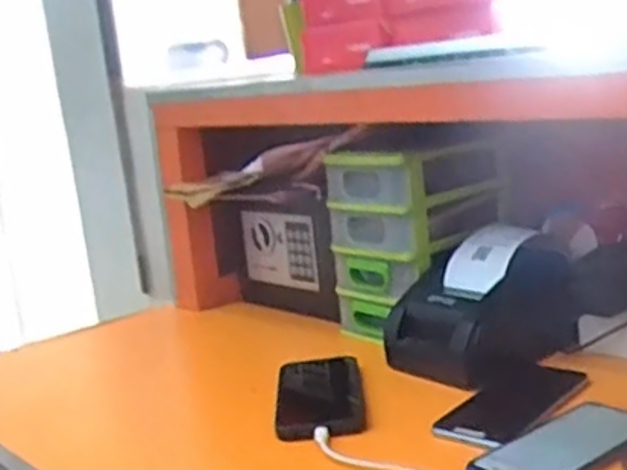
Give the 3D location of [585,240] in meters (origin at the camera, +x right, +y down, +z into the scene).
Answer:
(0.317, 0.006, 0.974)

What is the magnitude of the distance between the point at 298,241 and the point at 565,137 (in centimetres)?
37.3

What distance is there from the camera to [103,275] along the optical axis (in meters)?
2.368

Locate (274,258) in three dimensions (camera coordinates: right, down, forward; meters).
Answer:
(-0.055, 0.033, 1.192)

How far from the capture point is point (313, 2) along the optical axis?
121.0cm

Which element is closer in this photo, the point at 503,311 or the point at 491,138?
the point at 503,311

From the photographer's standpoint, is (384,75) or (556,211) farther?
(556,211)

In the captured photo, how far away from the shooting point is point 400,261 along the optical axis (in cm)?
95.8

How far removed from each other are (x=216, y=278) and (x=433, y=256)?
1.376 feet

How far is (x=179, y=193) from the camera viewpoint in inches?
46.00

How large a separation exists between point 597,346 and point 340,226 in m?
0.330

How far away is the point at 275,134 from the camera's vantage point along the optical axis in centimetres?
125.1

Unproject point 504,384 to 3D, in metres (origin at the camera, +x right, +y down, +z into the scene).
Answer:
(0.197, 0.154, 0.866)

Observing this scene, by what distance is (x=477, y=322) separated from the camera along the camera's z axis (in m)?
0.845

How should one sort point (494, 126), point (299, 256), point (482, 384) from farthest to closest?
point (299, 256) → point (494, 126) → point (482, 384)

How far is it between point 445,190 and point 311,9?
37.7 centimetres

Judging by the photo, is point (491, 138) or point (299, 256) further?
point (299, 256)

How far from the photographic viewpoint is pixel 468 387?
0.840m

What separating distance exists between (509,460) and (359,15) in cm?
68.3

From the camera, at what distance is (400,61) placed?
0.880 m

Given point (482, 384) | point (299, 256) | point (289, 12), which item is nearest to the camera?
point (482, 384)

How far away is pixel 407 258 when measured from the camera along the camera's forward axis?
3.126 ft

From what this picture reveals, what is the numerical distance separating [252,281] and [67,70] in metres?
1.179
